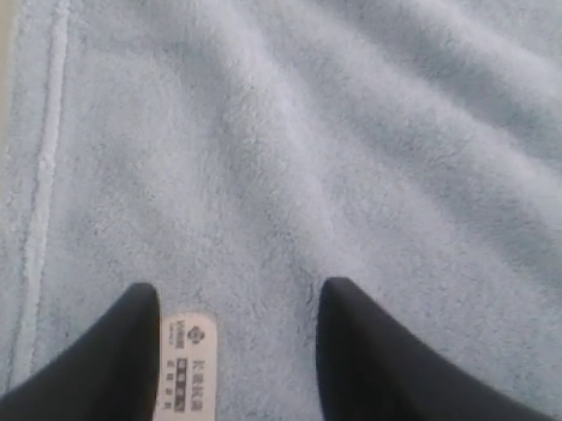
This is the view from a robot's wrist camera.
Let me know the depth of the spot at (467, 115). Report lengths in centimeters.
26.4 centimeters
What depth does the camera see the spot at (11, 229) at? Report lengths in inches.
9.2 inches
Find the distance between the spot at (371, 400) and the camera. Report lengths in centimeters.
8.8 centimeters
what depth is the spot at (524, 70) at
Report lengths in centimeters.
27.2 centimeters
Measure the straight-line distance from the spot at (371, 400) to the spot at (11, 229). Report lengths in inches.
7.6 inches
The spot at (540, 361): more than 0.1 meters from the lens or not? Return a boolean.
True
